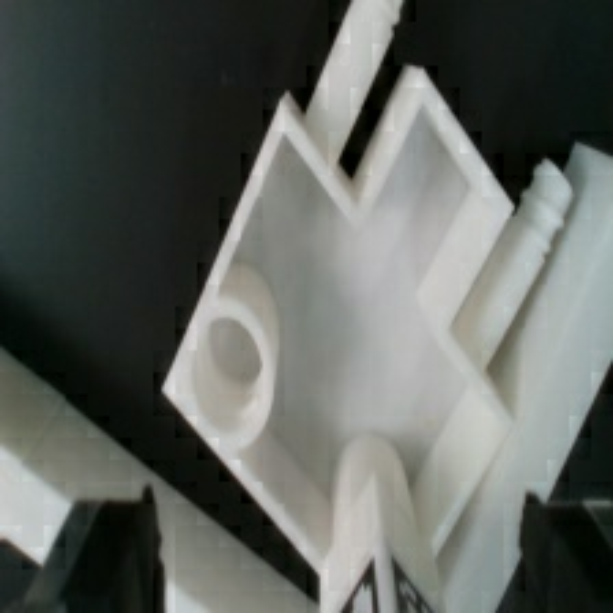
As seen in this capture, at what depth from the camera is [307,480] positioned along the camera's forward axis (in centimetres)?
19.2

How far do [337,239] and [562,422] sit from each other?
8.9cm

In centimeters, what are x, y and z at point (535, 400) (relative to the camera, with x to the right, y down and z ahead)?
(7.9, 2.0, 15.3)

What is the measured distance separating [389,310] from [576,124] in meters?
0.079

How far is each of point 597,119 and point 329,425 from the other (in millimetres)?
124

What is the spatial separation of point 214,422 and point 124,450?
0.181ft

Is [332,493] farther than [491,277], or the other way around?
[332,493]

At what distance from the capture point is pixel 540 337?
15.5cm

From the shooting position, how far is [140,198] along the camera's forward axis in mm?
172

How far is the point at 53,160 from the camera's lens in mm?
170

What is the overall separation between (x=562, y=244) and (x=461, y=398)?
5.1 cm

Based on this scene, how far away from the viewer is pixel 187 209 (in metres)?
0.172

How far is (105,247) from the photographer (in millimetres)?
176

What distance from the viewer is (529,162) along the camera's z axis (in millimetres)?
166

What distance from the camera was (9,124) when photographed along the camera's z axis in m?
0.168

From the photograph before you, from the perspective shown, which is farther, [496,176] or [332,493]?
[332,493]

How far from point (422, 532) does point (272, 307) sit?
7.9 cm

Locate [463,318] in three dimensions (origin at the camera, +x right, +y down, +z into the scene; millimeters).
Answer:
(58, 4, 164)

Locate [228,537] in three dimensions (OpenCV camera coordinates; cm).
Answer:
(-3.7, 6.0, 19.7)

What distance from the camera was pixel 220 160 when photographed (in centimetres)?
16.9
